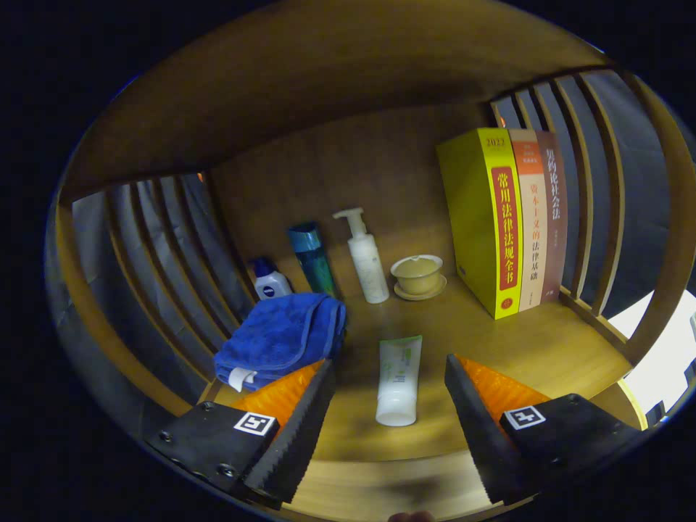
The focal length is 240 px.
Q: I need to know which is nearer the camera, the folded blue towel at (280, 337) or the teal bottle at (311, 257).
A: folded blue towel
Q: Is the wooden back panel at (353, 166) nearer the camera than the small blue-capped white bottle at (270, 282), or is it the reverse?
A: wooden back panel
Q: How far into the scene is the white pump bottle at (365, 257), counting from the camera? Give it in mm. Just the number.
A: 465
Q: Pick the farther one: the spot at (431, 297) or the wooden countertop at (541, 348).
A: spot at (431, 297)
